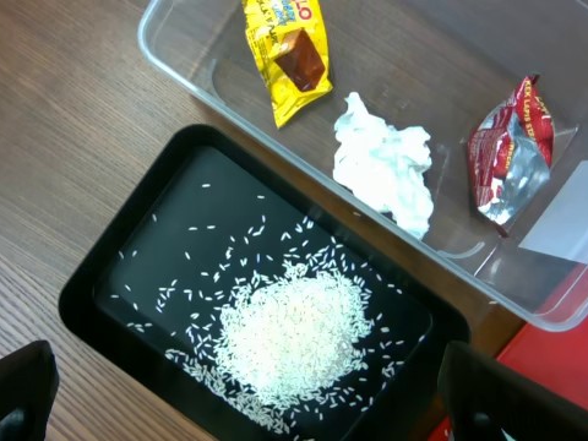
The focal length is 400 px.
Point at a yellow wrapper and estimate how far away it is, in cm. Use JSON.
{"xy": [277, 17], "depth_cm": 27.1}
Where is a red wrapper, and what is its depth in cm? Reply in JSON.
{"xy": [511, 141], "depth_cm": 27.8}
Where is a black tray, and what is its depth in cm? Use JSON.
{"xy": [132, 265], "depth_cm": 33.5}
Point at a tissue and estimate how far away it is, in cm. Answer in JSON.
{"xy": [382, 154], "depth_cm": 29.6}
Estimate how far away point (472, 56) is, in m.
0.33
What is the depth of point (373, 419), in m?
0.33
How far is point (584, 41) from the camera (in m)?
0.32
